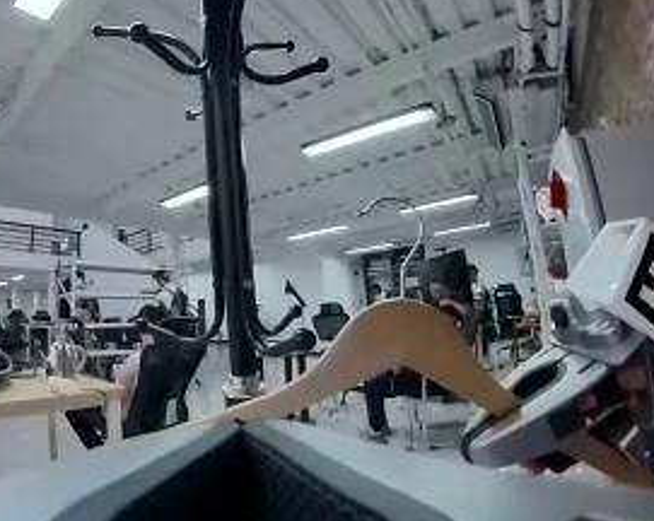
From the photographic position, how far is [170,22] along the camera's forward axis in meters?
1.820

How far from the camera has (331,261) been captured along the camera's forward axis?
4.296 metres

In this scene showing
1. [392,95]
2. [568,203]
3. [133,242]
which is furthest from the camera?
[133,242]

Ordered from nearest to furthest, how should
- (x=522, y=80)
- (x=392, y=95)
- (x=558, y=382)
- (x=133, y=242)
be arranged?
1. (x=558, y=382)
2. (x=522, y=80)
3. (x=392, y=95)
4. (x=133, y=242)

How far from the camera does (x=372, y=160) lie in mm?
3962

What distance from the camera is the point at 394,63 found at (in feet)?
8.592

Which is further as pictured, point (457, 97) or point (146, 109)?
point (457, 97)

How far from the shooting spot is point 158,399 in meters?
1.757

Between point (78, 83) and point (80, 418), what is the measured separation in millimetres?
2364

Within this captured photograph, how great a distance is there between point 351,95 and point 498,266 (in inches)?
112.88

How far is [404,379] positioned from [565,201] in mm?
1886

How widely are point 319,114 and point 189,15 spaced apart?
4.597 feet

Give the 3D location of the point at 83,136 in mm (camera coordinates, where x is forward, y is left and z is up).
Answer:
(2716, 2173, 1160)

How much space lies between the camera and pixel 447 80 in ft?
9.508

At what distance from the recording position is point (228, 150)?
408 millimetres

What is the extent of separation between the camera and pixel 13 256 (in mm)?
3275

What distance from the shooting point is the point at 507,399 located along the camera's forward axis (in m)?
0.229

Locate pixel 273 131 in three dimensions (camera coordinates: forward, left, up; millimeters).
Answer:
(3135, 448, 1164)

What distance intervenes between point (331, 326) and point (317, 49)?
2.591m

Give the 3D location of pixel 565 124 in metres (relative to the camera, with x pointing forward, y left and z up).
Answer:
(3.158, -2.284, 1.235)

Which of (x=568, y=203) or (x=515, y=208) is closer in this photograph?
(x=568, y=203)

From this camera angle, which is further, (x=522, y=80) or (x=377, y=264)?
(x=377, y=264)

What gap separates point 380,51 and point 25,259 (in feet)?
14.248
